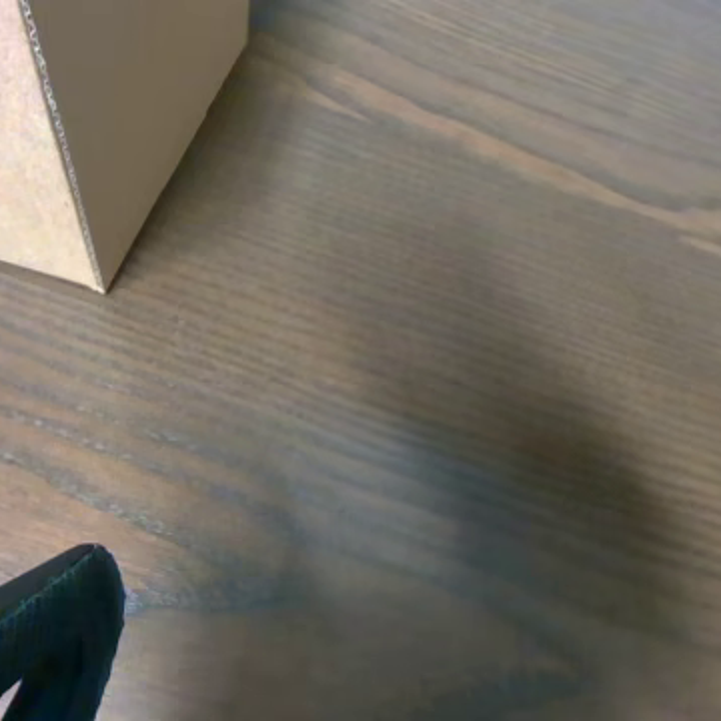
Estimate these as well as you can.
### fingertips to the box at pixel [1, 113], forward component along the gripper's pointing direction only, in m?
0.078

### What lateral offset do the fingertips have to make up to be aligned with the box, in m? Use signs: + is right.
-0.094

